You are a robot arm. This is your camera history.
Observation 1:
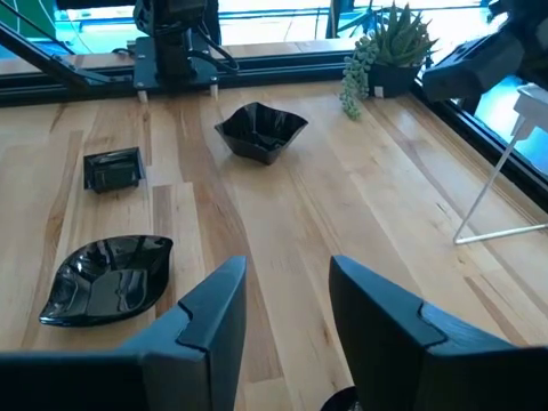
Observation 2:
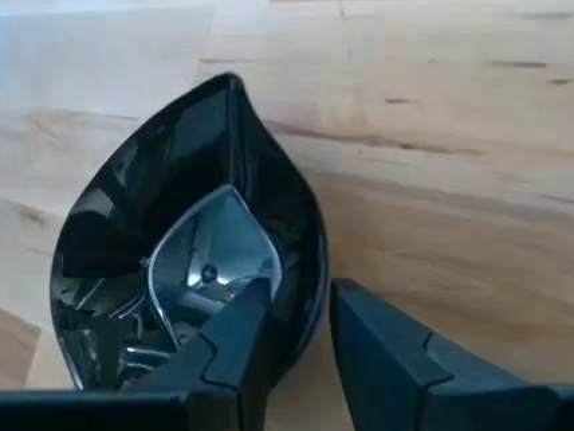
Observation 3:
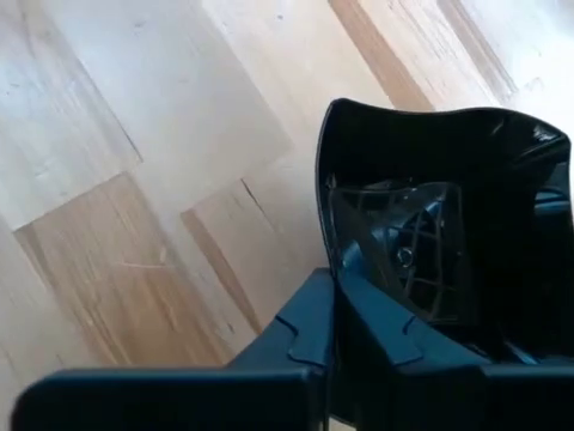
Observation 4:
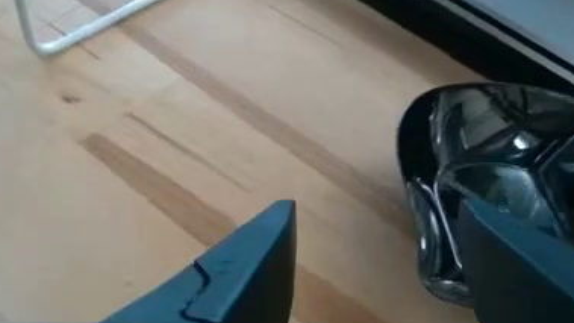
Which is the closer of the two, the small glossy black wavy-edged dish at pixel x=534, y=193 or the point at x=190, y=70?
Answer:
the small glossy black wavy-edged dish at pixel x=534, y=193
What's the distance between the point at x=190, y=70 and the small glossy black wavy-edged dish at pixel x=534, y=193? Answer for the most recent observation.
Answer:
132 mm
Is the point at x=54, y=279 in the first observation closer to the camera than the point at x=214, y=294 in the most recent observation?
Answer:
no
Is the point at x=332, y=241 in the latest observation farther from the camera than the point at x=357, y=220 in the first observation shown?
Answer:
no
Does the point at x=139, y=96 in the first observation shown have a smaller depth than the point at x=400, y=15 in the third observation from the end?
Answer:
no
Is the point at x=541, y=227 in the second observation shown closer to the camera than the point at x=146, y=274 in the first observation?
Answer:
yes
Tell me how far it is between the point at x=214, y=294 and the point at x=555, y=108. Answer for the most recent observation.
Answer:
162 mm
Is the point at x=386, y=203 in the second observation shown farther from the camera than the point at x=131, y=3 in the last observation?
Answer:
no
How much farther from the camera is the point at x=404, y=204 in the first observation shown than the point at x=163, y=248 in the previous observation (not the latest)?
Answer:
278 mm
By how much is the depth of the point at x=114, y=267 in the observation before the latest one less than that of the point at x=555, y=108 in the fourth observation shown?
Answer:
51 mm
